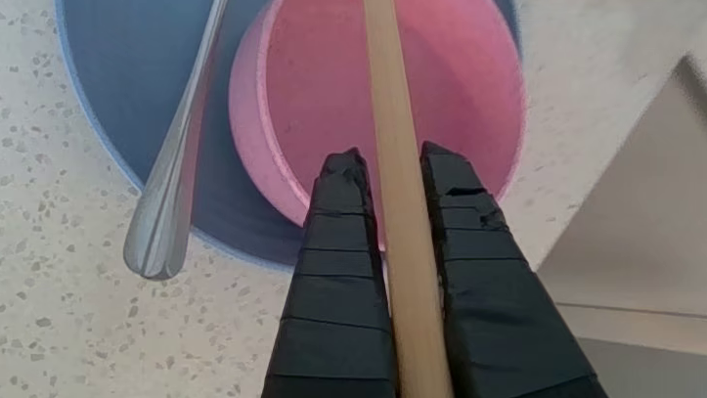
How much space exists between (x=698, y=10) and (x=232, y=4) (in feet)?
1.01

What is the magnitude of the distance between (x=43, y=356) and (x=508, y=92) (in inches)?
7.75

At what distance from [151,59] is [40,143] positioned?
4.9 cm

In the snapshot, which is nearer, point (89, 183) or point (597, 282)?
point (89, 183)

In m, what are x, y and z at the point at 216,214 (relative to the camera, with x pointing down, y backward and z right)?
(0.005, -0.226, -0.049)

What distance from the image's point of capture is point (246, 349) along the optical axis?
0.819 feet

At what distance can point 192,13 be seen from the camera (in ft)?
0.79

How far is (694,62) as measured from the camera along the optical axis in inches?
17.97

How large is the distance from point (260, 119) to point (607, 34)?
249 mm

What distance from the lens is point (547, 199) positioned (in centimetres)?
33.4

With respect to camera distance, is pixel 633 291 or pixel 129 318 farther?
pixel 633 291

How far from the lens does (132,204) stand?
0.23 meters

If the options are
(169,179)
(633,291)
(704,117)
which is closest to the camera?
(169,179)

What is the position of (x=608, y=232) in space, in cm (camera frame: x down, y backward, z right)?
(3.6, -69.6, 27.6)

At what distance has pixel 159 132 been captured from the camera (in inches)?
8.73

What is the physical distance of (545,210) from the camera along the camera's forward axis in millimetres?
333

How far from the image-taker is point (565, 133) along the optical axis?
344 millimetres
